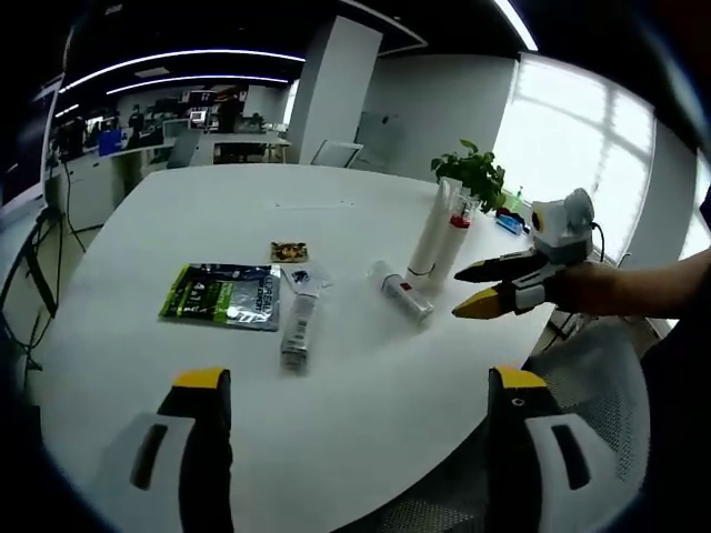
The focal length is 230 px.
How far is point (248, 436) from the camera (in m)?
0.142
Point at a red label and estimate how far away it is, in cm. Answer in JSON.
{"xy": [400, 295], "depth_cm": 32.6}
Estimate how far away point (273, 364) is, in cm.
21.3
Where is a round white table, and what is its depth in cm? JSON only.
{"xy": [333, 411], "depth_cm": 18.6}
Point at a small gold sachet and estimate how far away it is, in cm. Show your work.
Pixel: (288, 253)
Opposite edges: (271, 252), (307, 252)
Size in pixels = 307 - 271 = 36 px
Physical size: about 6.2 cm
Distance from the camera = focal length * physical size / size in pixels = 230 * 6.2 / 36 = 39.6 cm
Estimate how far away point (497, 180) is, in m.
0.891
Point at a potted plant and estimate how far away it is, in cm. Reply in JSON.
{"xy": [472, 172], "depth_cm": 88.4}
